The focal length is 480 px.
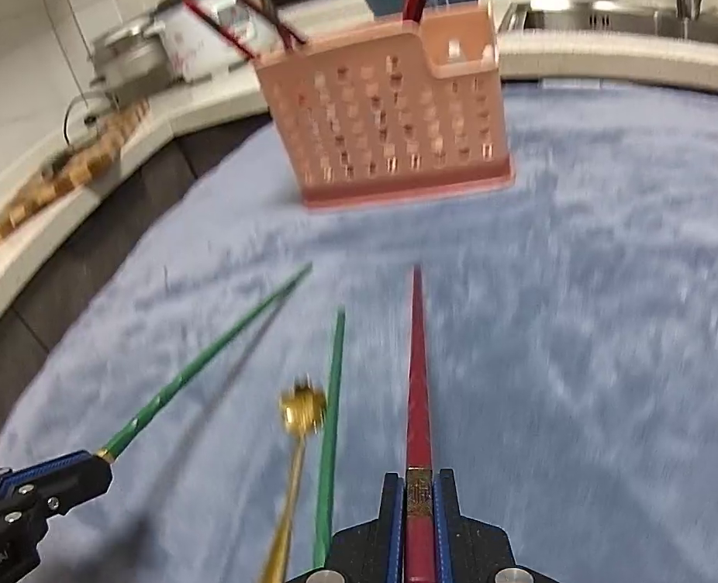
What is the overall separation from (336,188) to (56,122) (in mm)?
1174

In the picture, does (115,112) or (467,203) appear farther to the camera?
(115,112)

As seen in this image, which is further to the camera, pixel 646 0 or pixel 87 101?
pixel 87 101

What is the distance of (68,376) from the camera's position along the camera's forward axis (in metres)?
0.34

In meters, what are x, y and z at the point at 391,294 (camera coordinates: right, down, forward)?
(0.020, 0.002, 0.298)

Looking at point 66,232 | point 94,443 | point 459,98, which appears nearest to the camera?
point 94,443

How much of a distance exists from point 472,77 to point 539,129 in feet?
0.49

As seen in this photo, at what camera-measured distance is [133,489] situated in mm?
242

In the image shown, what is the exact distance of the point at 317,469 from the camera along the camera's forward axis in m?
0.22

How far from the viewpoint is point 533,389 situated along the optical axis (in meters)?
0.22

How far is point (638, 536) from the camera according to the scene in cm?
14.6

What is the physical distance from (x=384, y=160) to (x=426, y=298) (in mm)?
146

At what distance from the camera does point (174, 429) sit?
0.876 feet

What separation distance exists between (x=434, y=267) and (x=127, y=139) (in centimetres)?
69.3

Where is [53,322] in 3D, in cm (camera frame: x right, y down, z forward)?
(-45.1, 2.6, 60.4)

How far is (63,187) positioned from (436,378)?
664 mm

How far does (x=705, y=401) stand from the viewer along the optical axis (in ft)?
0.58

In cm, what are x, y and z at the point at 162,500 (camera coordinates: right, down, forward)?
(-11.2, 10.9, 23.1)

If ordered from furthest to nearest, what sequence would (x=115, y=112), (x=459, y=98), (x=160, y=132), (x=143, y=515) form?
1. (x=115, y=112)
2. (x=160, y=132)
3. (x=459, y=98)
4. (x=143, y=515)

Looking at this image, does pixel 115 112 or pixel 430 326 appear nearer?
pixel 430 326

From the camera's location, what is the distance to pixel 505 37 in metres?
0.62

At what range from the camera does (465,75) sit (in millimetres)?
321

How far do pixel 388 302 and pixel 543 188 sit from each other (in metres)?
0.16
